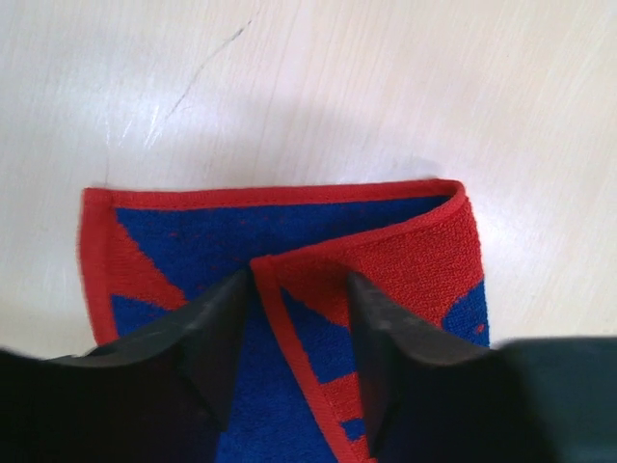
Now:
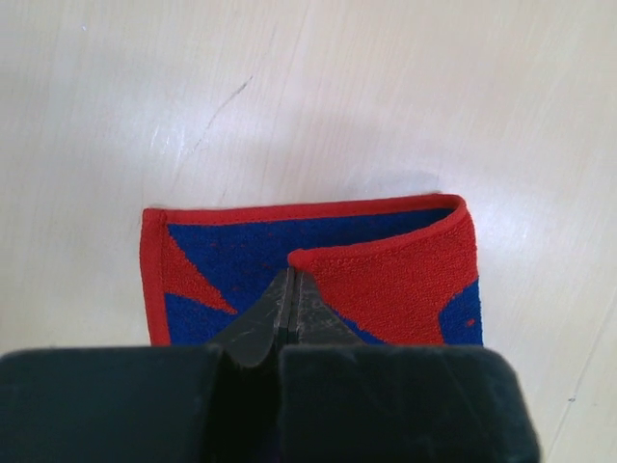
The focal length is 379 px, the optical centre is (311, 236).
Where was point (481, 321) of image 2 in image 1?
[489, 325]
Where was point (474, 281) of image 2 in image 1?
[480, 281]
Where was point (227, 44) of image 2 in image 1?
out of view
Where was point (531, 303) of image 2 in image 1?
[541, 305]
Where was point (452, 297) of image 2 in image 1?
[455, 301]
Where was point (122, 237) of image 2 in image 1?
[51, 221]
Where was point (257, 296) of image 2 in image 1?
moved
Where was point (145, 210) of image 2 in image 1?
[85, 190]
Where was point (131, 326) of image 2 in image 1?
[63, 335]
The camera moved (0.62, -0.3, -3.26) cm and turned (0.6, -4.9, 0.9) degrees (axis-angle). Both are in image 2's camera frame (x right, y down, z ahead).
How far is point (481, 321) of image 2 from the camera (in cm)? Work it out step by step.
Match in image 1: (489, 325)
Lens distortion: small
Corrected for the turn = (489, 325) rotated by (-0.6, 4.9, -0.9) degrees = (532, 330)
Disparity in x = 532 - 481 = 51 px
Pixels from centre = 532 - 311 = 221 px
Depth = (focal length × move right - pixels from centre × move ahead) / disparity = (379 × 0.62 - 221 × (-3.26)) / 51 = (234.98 - (-720.46)) / 51 = 955.44 / 51 = 18.7 cm
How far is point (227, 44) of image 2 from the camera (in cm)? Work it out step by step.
Match in image 1: out of view, so can't triangulate
Depth ≈ 16.3 cm
